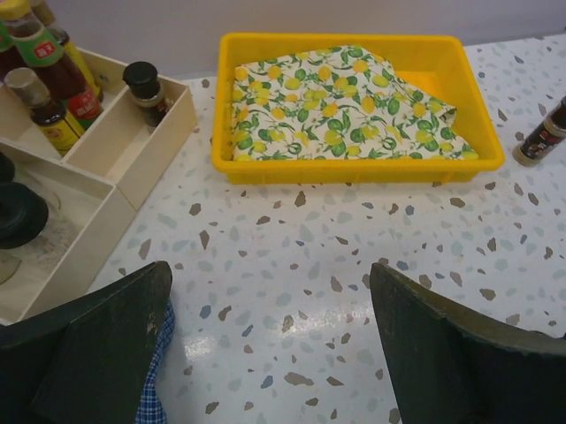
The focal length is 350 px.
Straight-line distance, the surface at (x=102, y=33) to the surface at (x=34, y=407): 56.9 centimetres.
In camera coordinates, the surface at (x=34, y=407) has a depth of 6.9 centimetres.
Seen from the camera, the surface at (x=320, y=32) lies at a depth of 56.2 centimetres.
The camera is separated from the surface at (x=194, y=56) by 56.1 centimetres.
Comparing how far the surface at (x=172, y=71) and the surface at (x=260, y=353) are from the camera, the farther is the surface at (x=172, y=71).
